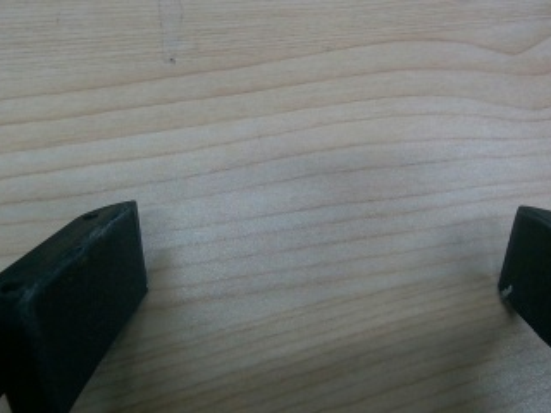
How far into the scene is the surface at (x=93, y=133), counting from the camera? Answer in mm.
About 115 mm from the camera.
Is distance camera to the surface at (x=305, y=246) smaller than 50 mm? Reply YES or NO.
NO
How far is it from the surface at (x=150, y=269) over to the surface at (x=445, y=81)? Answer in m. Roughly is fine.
It's about 0.11 m.
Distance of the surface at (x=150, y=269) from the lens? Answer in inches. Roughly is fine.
Its depth is about 4 in.
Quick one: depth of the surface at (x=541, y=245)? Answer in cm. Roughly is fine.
Maybe 7 cm.
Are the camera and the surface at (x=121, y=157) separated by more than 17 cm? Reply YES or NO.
NO
